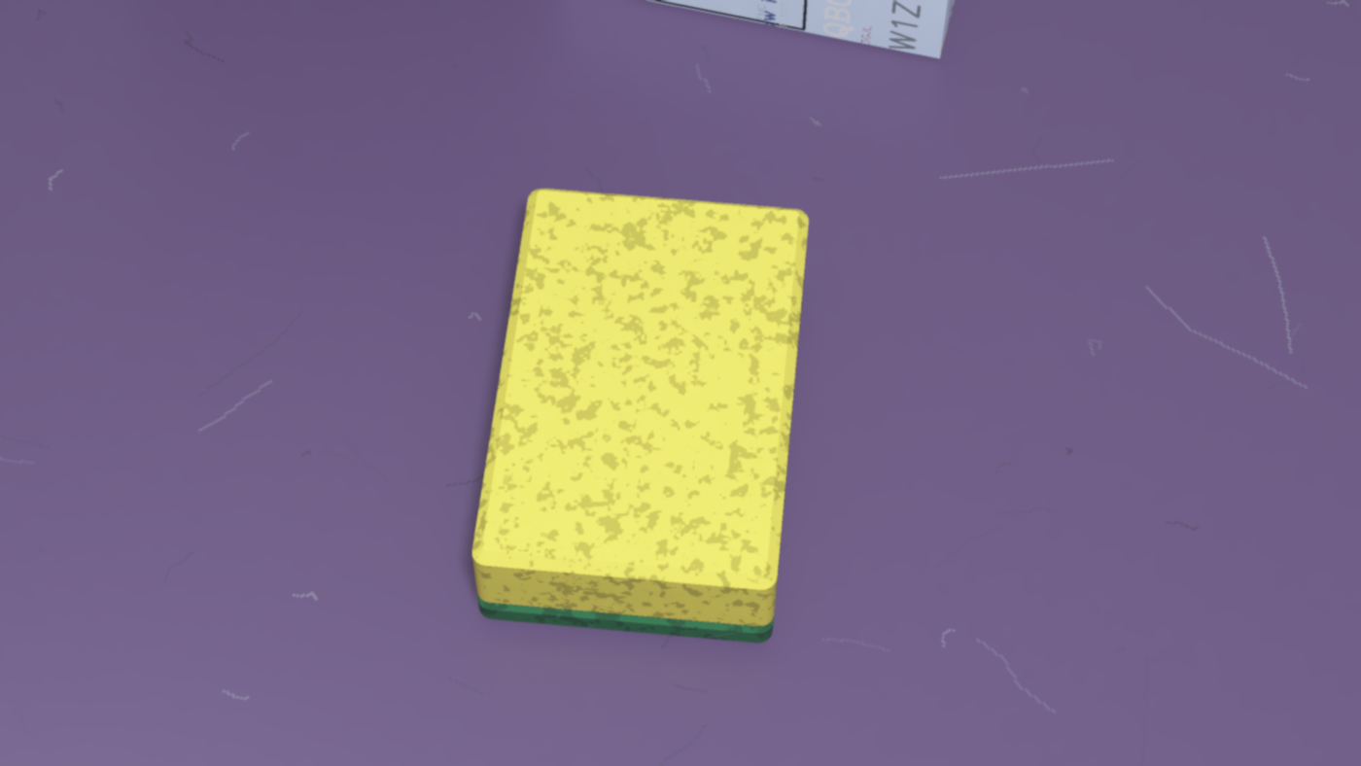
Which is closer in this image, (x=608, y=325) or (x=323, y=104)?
(x=608, y=325)

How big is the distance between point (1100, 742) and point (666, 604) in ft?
0.283

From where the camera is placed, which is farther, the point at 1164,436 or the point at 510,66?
the point at 510,66

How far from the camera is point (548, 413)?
52.2 centimetres

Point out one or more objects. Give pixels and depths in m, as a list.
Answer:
- sponge (644, 417): 0.522 m

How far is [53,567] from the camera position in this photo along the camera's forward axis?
1.743 ft

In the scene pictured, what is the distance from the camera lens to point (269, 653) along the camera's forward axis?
521 millimetres

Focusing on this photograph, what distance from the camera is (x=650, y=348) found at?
1.739 ft

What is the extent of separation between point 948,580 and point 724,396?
0.057 metres

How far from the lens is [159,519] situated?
1.763 ft

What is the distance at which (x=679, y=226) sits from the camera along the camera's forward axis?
0.546m

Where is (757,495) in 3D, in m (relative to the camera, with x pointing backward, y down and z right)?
(-0.512, 0.021, 0.015)

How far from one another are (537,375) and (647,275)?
3.2cm

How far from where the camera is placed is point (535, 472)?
515 millimetres

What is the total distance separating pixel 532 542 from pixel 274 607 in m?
0.057

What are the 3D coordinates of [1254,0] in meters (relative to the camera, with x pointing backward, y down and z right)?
(-0.611, -0.086, 0.130)

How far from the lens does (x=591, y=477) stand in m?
0.514

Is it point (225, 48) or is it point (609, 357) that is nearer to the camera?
point (609, 357)
